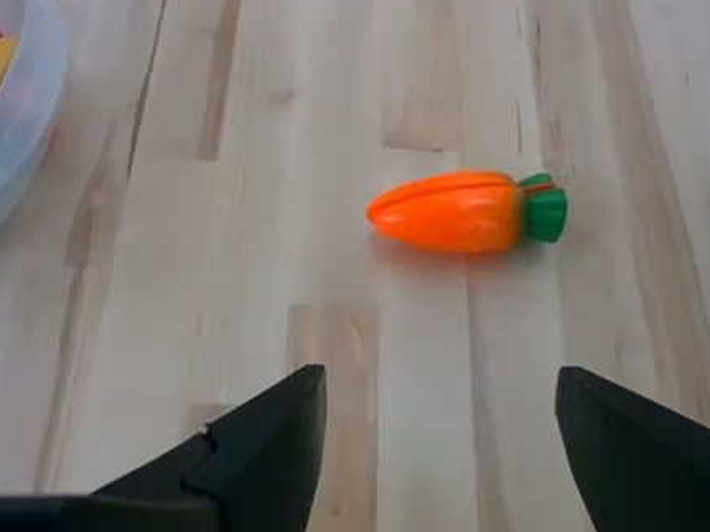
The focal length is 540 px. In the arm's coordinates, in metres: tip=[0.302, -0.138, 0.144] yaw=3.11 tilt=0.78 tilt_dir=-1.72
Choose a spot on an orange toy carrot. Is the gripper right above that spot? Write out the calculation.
Orange toy carrot: pixel (458, 213)
Going straight down, the gripper lands at: (383, 468)
Gap right in the image ≈ 0.029 m
Gap up in the image ≈ 0.107 m
Image right, in the arm's axes = (cos(yaw), sin(yaw)) = (cos(3.11), sin(3.11)) = (-1.000, 0.032)
Image up, in the arm's axes = (-sin(yaw), cos(yaw)) = (-0.032, -1.000)
Move = gap right · image right + gap up · image up = 0.029 · (-1.000, 0.032) + 0.107 · (-0.032, -1.000) = (-0.032, -0.106) m
Target = tip + move = (0.302, -0.138) + (-0.032, -0.106) = (0.270, -0.244) m
Length of the move = √((-0.032)² + (-0.106)²) = 0.111 m
Lined up (within 0.02 m)? 0.111 ≥ 0.02, so no
